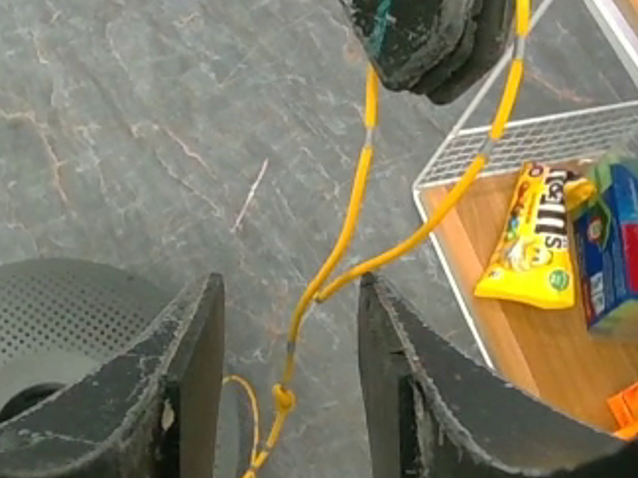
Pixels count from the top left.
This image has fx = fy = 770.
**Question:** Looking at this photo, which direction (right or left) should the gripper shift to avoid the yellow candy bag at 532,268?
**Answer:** left

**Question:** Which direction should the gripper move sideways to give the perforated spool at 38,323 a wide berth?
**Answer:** right

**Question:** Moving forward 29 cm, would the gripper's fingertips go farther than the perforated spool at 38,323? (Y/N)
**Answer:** Y

